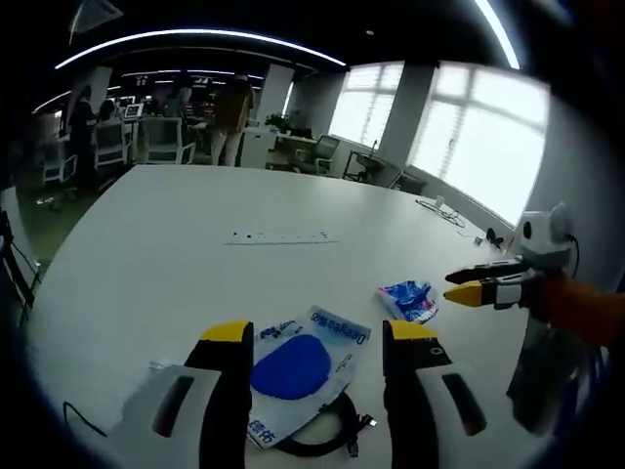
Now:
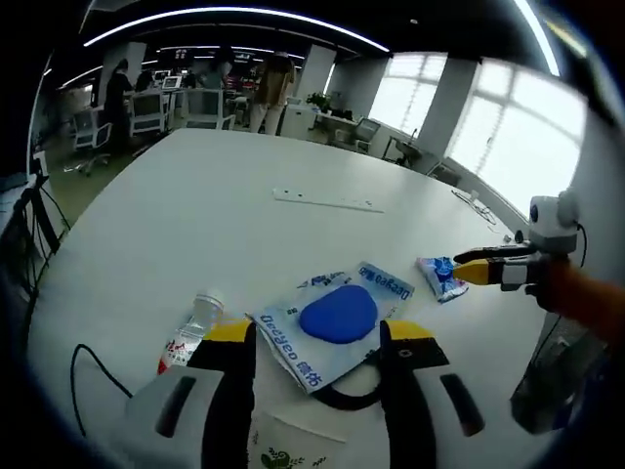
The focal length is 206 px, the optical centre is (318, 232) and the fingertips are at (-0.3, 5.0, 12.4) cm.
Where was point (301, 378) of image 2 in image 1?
[254, 436]
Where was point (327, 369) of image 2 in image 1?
[280, 426]
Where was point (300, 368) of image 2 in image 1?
[252, 427]
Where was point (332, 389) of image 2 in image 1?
[292, 440]
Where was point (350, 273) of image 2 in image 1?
[301, 320]
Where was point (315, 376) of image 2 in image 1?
[269, 433]
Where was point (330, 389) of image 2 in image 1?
[290, 440]
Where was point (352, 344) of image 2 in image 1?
[303, 399]
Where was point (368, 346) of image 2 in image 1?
[321, 400]
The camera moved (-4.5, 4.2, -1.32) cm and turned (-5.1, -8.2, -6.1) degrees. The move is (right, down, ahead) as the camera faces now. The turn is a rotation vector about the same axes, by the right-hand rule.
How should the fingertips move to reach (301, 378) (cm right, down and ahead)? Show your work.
In image 1: (254, 436)
Lens distortion: too large to triangulate
Depth ≈ 14.9 cm
Right of the camera ≈ -1.5 cm
Down from the camera ≈ 13.0 cm
From the fingertips = (right, down, depth) − fingertips = (-1.5, 13.0, 14.9) − (-0.3, 5.0, 12.4) = (-1.2, 8.0, 2.5) cm
Would closing now pinch that exact spot? no
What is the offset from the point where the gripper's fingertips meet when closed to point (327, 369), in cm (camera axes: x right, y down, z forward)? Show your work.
In image 1: (280, 426)
Lens distortion: too large to triangulate
Depth ≈ 16.7 cm
Right of the camera ≈ 0.9 cm
Down from the camera ≈ 13.3 cm
From the fingertips = (right, down, depth) − fingertips = (0.9, 13.3, 16.7) − (-0.3, 5.0, 12.4) = (1.2, 8.3, 4.3) cm
Would closing now pinch that exact spot? no
